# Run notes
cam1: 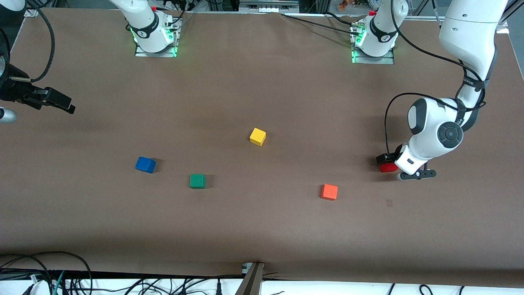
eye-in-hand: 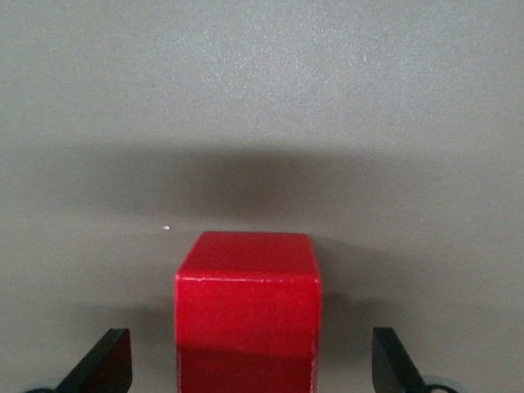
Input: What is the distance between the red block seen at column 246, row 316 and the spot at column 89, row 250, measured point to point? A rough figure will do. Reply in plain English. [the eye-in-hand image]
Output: Close to 9 centimeters.
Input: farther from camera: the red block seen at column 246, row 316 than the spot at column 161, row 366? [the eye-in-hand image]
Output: nope
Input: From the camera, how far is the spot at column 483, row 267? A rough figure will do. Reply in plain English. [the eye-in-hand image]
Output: Looks like 18 centimeters.
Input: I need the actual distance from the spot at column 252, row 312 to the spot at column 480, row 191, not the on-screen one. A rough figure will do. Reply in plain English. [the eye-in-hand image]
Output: About 11 centimeters apart.
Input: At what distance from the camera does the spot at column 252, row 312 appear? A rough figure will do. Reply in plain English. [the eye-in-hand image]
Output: About 14 centimeters.
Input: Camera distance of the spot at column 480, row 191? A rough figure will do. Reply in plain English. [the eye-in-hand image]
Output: It's about 18 centimeters away.
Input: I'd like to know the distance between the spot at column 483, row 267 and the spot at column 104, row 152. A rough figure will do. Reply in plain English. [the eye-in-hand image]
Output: approx 18 centimeters
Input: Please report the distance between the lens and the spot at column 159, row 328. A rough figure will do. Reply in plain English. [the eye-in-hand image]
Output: Roughly 19 centimeters from the viewpoint.
